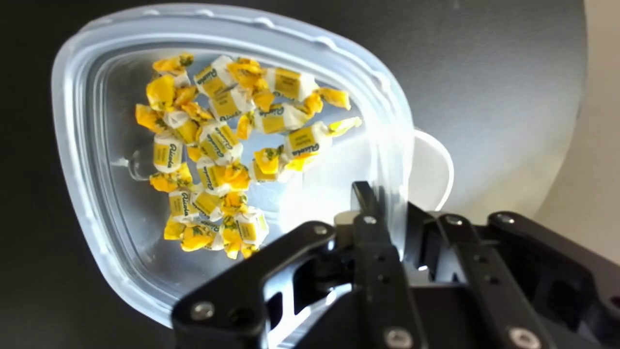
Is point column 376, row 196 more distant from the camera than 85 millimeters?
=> yes
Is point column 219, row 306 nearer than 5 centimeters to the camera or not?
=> no
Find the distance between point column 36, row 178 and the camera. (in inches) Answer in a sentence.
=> The z-distance from the camera to point column 36, row 178 is 12.0 inches.
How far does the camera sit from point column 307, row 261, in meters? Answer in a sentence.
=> Point column 307, row 261 appears at a camera distance of 0.111 meters.
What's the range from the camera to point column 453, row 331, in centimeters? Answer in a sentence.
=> Looking through the camera, point column 453, row 331 is about 8.1 centimeters away.
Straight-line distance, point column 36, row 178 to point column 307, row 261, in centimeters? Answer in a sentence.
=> The direct distance between point column 36, row 178 and point column 307, row 261 works out to 30.6 centimeters.
